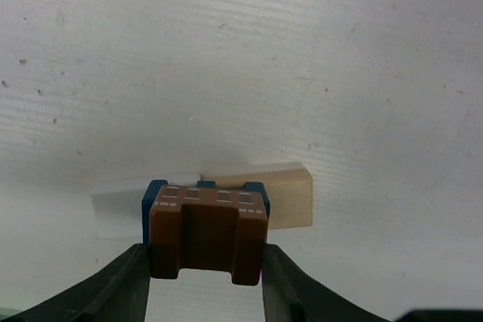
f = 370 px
The arm's lateral step to align the jaws with the reddish-brown notched block seen at (x=207, y=228) is 0.002m to the right.
Distance from the claw tips to the pale flat plank seen at (x=283, y=196) is estimated at 0.084m.
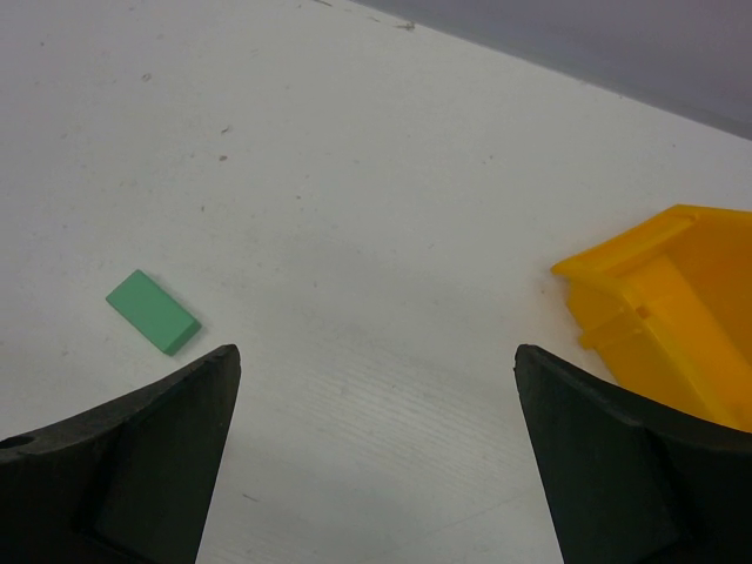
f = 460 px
The arm's lateral step to align the jaws with the yellow bin seen at (x=664, y=306) is 0.214m to the right.
